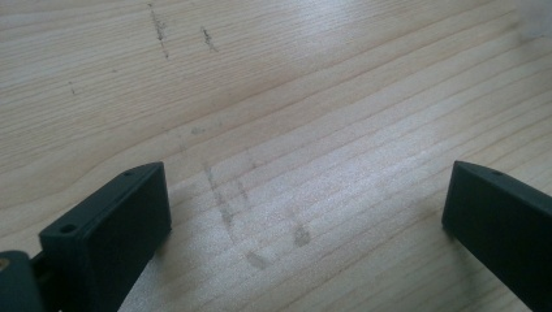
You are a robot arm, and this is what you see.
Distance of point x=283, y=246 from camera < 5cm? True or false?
false

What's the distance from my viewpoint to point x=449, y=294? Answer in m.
0.099m

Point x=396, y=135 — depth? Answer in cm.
12.3cm

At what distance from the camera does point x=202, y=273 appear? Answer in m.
0.100m

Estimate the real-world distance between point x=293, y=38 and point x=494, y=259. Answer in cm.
12.2cm

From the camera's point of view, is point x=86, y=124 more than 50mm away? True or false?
true

